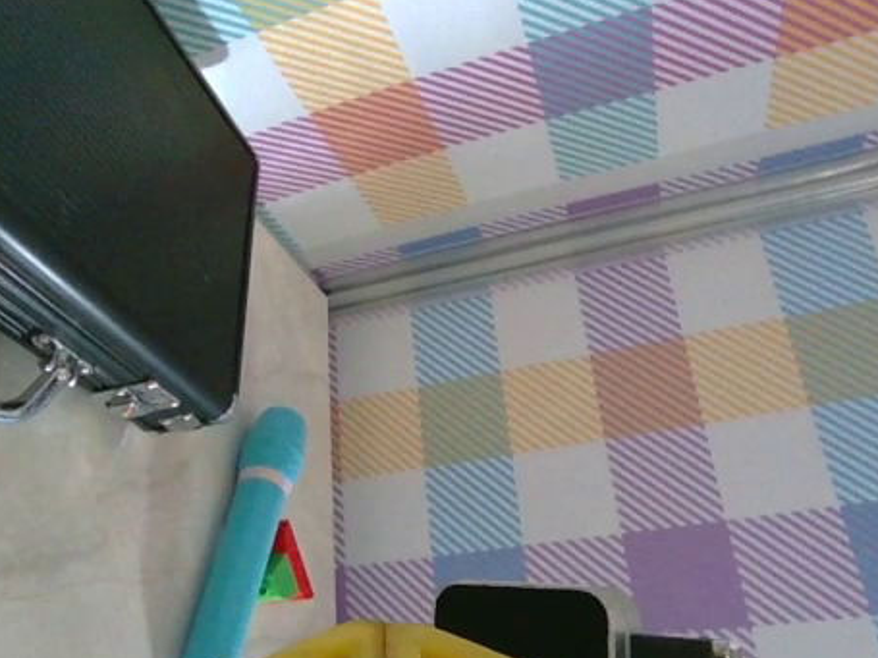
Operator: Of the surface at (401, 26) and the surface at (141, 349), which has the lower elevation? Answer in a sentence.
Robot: The surface at (141, 349) is lower.
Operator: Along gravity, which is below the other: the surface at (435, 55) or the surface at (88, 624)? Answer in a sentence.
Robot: It's the surface at (88, 624).
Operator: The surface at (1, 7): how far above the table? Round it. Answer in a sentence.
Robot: It's 3 inches up.
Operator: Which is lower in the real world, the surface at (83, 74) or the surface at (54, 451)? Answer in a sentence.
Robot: The surface at (54, 451) is lower.
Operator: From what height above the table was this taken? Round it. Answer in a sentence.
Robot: The camera is at 11 inches.
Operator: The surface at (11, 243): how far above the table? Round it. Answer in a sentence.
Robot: It's 2 inches up.
